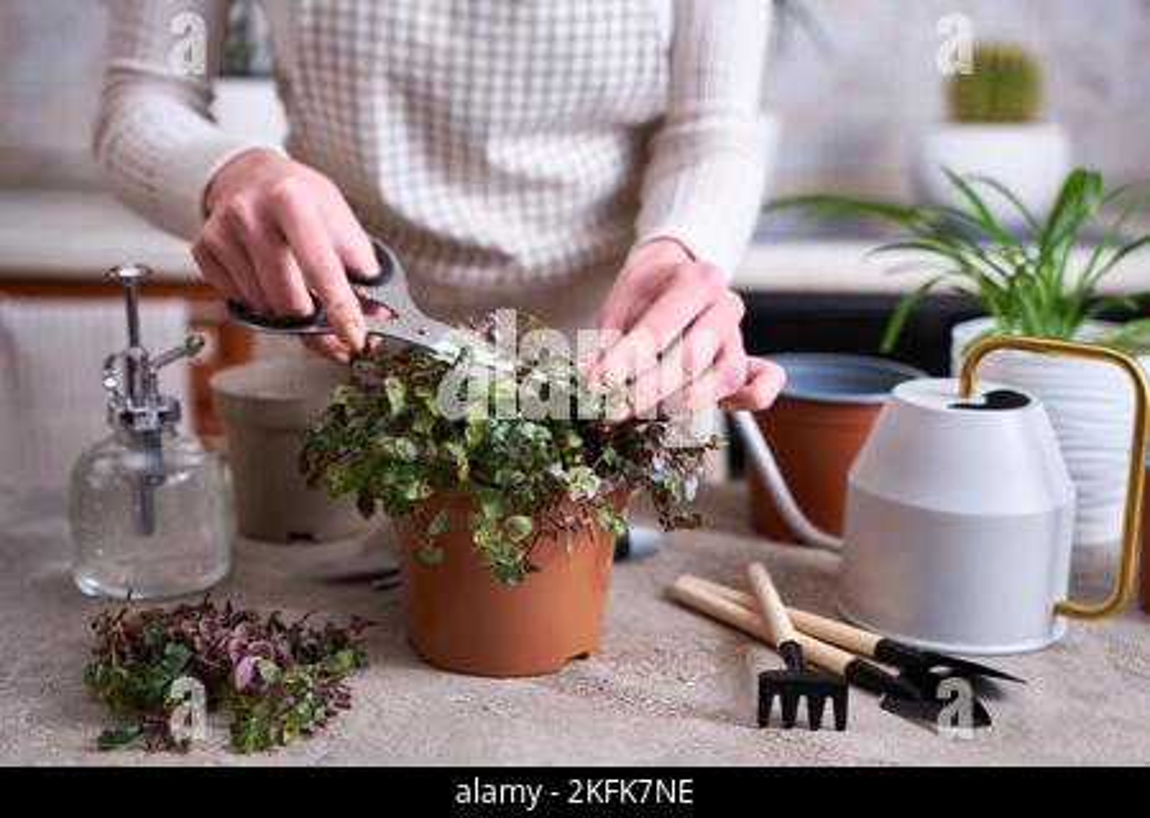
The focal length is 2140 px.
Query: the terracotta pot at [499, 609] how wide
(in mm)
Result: My estimate is 104 millimeters.
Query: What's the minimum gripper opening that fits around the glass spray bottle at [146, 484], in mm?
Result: 86 millimeters wide.
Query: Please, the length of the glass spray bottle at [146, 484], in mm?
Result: About 189 millimeters, I think.
